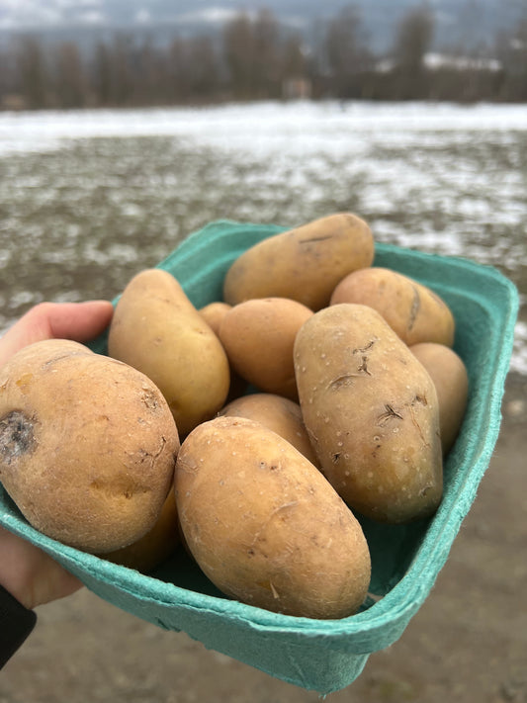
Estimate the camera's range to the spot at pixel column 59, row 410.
Roughly 13 in
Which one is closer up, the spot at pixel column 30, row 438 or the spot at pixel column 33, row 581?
The spot at pixel column 30, row 438
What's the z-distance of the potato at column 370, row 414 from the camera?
Roughly 14 in
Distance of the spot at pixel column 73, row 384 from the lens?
Roughly 13 in
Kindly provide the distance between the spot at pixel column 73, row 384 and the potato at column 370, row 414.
Roughly 5 in
